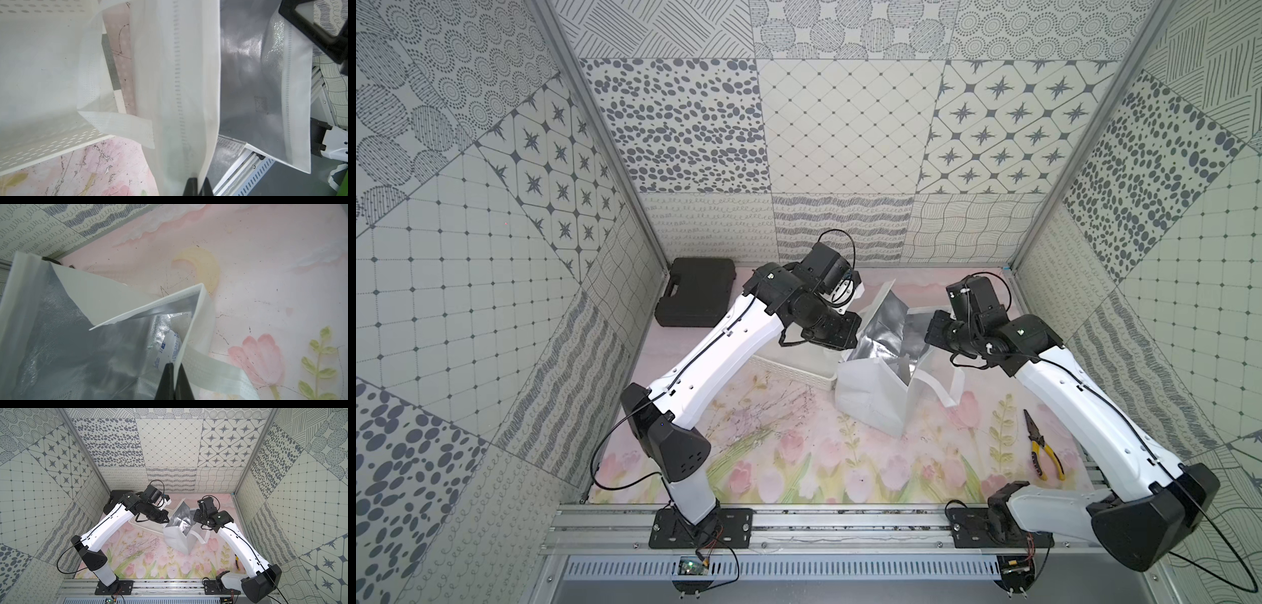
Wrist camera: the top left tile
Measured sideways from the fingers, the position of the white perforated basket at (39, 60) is 27.0 cm to the left.
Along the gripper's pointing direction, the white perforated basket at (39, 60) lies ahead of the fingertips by 20.2 cm.
